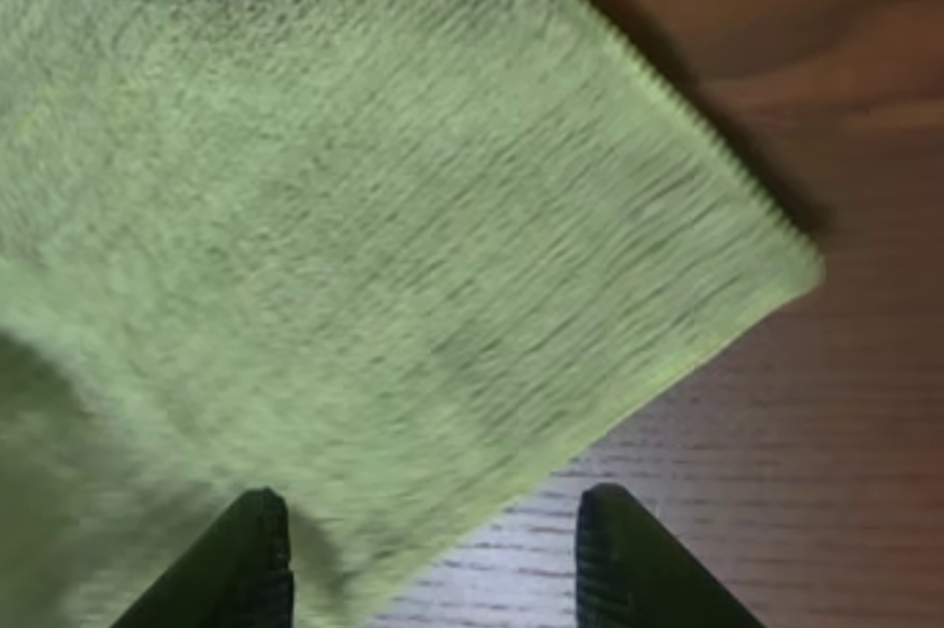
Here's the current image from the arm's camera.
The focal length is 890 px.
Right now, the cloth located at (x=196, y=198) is 14.3 cm from the gripper tips.
